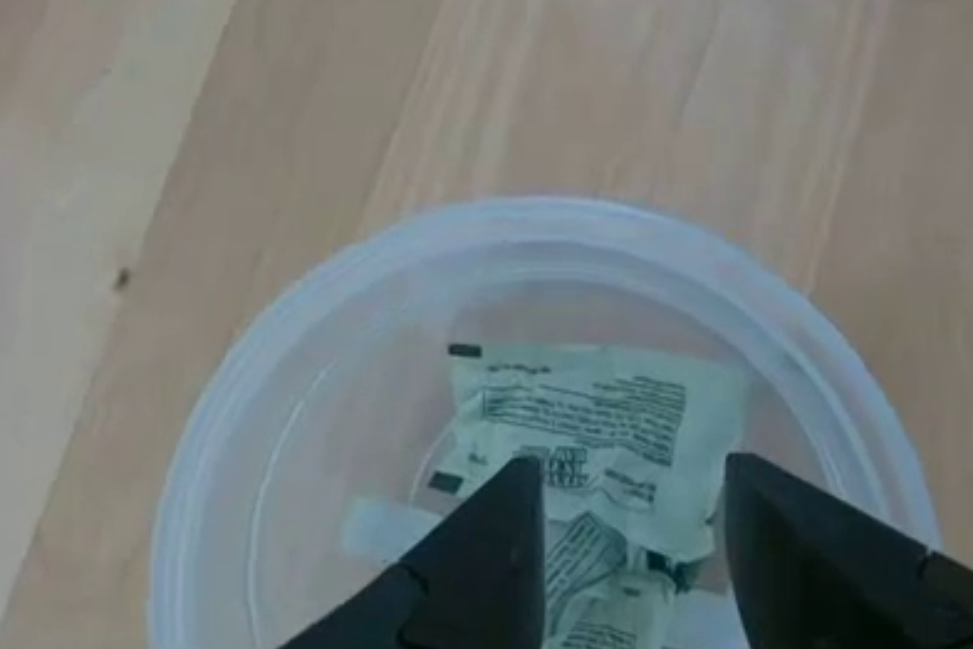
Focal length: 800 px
Ignoring sideways offset, the packets seen at (585, 469) are ahead of the fingertips along the gripper's pointing direction by 2.3 cm.
Taken left-right from the claw, the packets seen at (585, 469) are located 0.5 cm left.
